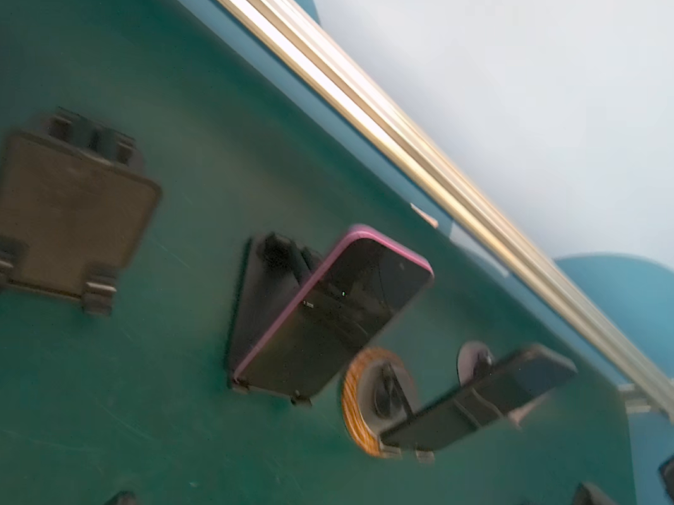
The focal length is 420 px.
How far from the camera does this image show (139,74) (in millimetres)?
353

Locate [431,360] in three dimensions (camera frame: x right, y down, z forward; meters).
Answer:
(0.106, 0.113, 0.462)

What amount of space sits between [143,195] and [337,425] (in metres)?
0.237

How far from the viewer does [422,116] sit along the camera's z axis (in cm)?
43.9

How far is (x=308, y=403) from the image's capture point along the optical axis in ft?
1.082

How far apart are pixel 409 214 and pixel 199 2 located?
0.298 meters

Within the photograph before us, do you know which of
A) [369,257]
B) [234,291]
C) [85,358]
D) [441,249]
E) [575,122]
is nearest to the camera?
[369,257]

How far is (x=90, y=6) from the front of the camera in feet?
1.134

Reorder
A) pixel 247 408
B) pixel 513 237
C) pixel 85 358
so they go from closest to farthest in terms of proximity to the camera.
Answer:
pixel 85 358
pixel 247 408
pixel 513 237

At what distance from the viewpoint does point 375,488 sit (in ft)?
1.203

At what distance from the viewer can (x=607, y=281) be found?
22.21 inches

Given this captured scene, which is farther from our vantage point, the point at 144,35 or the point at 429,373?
the point at 429,373

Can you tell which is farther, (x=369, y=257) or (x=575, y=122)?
(x=575, y=122)

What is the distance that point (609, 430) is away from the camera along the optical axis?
2.231ft

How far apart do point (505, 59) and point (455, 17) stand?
0.058 metres

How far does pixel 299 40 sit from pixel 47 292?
253 millimetres

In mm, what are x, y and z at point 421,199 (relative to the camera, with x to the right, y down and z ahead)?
(105, -58, 521)

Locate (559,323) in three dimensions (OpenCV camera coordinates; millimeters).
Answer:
(346, 104, 639)

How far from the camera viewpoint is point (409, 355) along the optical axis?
443mm

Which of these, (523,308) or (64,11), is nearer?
(64,11)

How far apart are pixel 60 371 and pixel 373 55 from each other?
0.341 meters

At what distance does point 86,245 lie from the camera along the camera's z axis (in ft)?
0.789

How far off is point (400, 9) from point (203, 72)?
182mm
